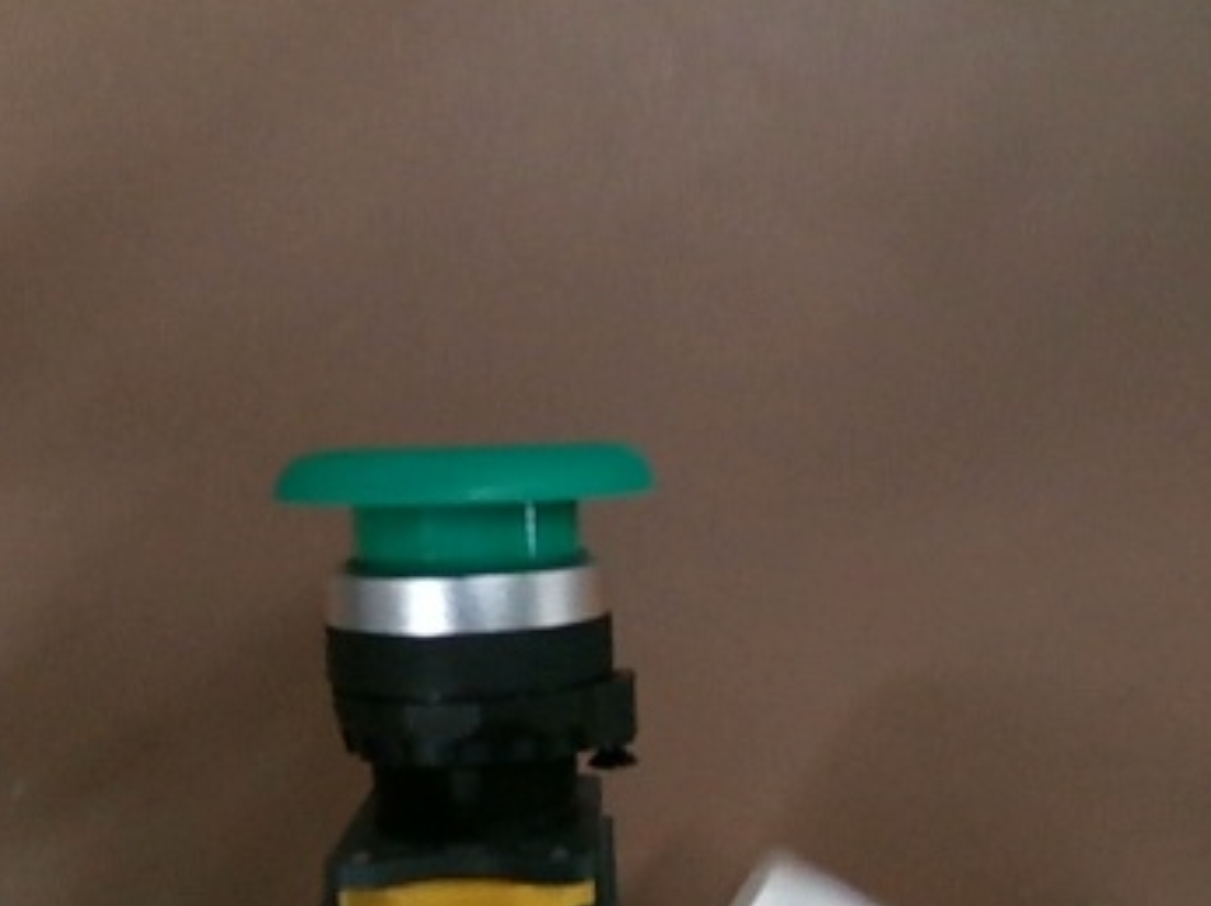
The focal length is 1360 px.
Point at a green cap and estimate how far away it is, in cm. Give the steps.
Pixel: (463, 484)
Edges: (464, 450), (467, 572)
Span in the image = sqrt((467 - 464)^2 + (572 - 450)^2) = 122 px
Actual span: about 1.2 cm
Distance = focal length * actual span / span in the image = 1360 * 1.2 / 122 = 13.4 cm
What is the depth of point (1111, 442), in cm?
37.0
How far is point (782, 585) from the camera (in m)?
0.37
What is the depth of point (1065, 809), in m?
0.38
